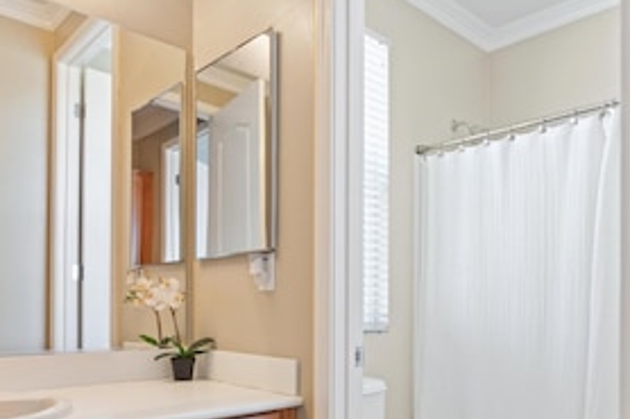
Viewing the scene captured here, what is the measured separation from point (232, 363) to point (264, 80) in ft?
3.03

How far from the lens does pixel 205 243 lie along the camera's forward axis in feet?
6.44

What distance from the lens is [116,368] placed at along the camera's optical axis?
1762mm

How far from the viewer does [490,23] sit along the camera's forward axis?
11.3 ft

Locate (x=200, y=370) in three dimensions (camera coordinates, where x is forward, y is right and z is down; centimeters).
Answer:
(188, -42, 59)

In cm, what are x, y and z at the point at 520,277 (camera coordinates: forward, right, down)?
(270, 96, 36)

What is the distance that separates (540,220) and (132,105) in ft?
6.11

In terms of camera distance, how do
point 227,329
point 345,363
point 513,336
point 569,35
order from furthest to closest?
point 569,35 > point 513,336 > point 227,329 > point 345,363

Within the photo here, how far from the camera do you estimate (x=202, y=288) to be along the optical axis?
1.97m

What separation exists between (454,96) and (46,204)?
233cm

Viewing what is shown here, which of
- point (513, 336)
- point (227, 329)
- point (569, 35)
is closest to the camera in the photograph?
point (227, 329)

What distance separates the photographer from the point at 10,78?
1.71m

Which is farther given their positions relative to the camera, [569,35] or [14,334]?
[569,35]

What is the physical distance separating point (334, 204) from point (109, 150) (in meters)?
0.87

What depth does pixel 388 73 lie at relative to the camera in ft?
9.66

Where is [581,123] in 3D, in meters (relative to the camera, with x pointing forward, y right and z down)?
(2.63, 1.14, -0.33)

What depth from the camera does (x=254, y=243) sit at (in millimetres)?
1765

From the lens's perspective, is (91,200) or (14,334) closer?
(14,334)

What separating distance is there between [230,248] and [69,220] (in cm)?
53

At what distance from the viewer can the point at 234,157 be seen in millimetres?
1930

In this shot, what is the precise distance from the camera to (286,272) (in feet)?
5.48

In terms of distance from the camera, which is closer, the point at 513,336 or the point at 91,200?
the point at 91,200

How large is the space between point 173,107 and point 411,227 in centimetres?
148
